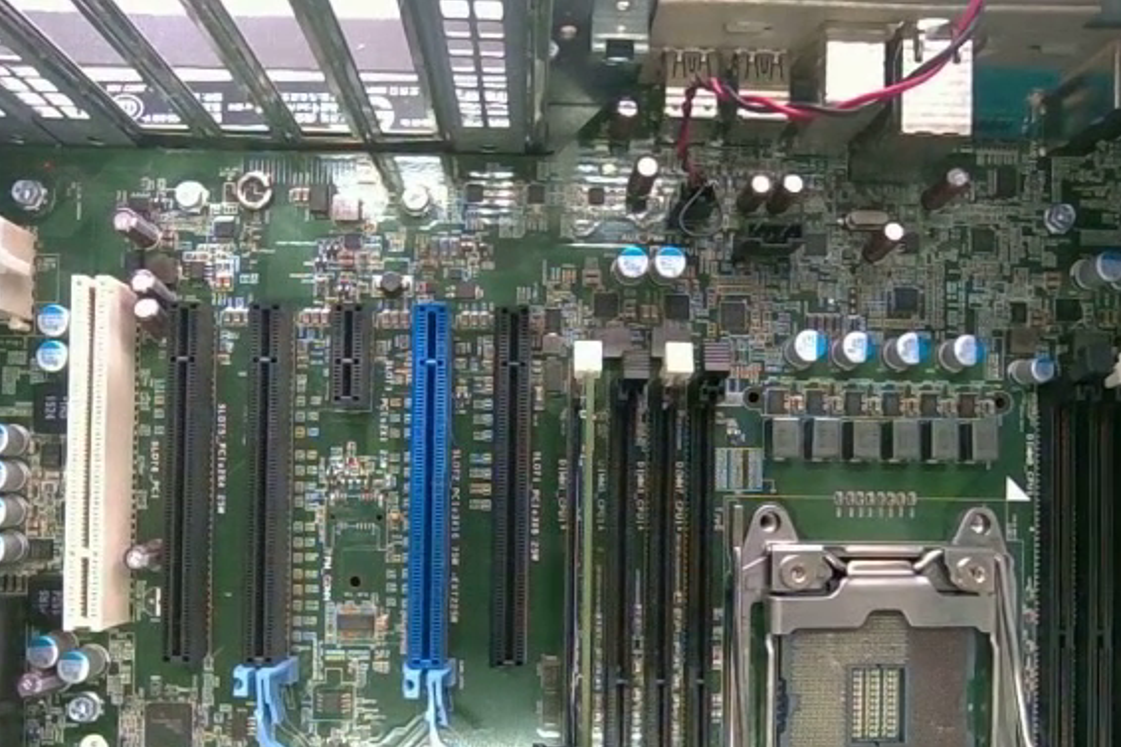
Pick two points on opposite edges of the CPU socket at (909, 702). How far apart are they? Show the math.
Actual span ≈ 7.9 cm
Edges: (727, 699), (1024, 705)
Span in the image = √((1024 − 727)² + (705 − 699)²) = 297 px
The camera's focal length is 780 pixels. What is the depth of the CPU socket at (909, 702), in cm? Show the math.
Distance = focal length × actual span / span in the image = 780 × 7.9 / 297 = 20.7 cm
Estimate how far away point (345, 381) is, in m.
0.198
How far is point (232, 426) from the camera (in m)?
0.203
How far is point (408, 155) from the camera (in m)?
0.205
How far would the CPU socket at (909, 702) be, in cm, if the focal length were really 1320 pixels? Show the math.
Distance = focal length × actual span / span in the image = 1320 × 7.9 / 297 = 35.1 cm
